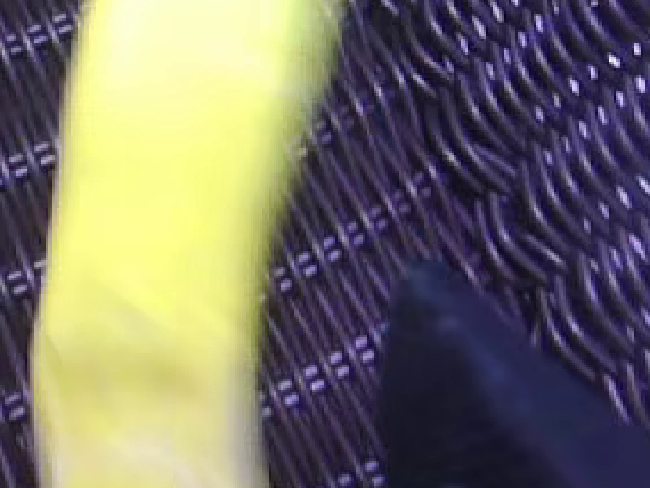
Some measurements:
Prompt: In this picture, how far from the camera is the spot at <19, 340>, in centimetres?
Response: Estimated at 21.7 cm.

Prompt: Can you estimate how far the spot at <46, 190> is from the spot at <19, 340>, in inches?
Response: Around 1.2 in.

